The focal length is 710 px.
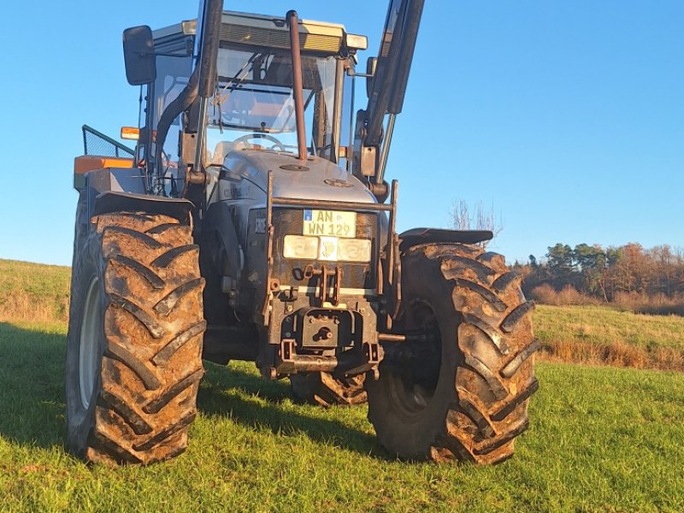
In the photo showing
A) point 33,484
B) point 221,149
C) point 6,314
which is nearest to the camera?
point 33,484

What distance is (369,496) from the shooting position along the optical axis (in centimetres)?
407

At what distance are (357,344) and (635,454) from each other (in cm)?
235

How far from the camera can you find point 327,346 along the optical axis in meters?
4.66

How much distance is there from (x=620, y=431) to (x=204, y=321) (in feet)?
13.0

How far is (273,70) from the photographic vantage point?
6371mm

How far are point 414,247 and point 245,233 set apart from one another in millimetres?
1275

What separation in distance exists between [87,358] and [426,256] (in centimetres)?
261

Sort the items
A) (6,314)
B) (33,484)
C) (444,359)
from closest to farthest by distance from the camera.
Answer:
(33,484) → (444,359) → (6,314)

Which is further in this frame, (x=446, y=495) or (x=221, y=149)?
(x=221, y=149)

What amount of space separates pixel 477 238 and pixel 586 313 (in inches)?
1085

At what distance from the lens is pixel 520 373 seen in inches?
179

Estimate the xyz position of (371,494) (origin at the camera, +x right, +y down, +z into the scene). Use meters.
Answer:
(0.17, 1.38, 4.11)

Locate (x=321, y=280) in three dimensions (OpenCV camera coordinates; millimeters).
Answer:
(-138, 155, 4672)

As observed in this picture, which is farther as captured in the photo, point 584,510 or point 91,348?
point 91,348

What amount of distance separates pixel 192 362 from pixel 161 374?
200 mm

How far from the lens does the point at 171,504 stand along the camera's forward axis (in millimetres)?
3695

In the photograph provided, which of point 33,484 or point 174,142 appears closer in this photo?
point 33,484

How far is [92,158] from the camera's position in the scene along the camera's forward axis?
9.08m

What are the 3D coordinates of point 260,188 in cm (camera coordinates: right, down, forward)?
(-57, -48, 496)

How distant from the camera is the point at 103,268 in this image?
431 cm

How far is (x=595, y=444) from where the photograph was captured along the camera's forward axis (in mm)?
5555

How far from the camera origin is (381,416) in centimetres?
532
